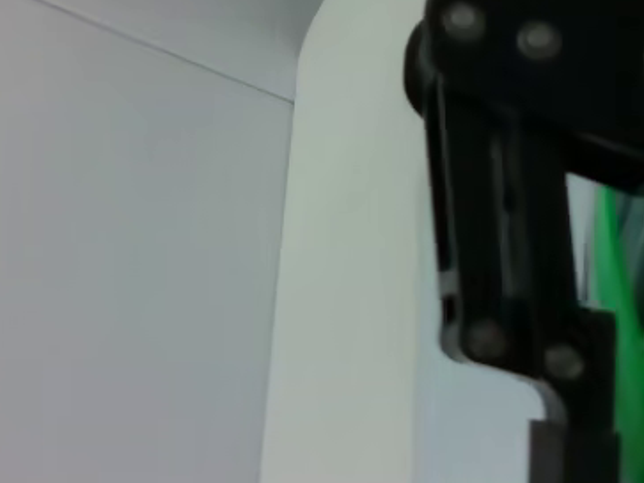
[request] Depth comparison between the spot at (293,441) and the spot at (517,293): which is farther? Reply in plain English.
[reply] The spot at (293,441) is more distant.
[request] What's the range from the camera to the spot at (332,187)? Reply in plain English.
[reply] About 642 mm.
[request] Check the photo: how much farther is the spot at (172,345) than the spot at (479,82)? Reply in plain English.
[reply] Depth difference is 473 mm.
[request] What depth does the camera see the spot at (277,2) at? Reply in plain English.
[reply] 882 mm.
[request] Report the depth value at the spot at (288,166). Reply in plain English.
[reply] It's roughly 769 mm from the lens.
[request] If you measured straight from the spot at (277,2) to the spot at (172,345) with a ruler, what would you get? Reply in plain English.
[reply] Approximately 374 mm.
